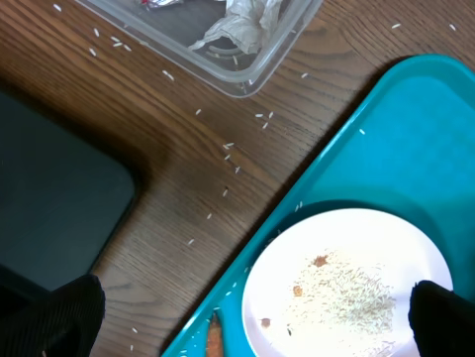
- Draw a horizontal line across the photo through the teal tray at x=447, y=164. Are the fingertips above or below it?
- below
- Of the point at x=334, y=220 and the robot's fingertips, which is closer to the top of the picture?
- the point at x=334, y=220
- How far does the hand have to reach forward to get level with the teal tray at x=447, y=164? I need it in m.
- 0.19 meters
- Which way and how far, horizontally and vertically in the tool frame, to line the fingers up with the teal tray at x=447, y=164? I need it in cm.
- 17 centimeters right and 4 centimeters down
